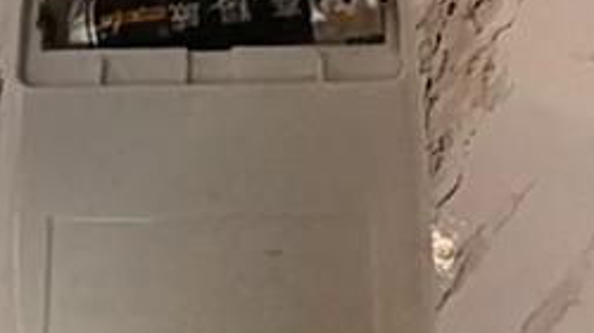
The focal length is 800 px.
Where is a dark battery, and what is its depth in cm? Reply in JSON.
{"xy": [295, 5], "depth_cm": 10.7}
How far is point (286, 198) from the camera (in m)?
0.092
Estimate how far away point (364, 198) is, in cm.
9.2
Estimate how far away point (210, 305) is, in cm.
8.8
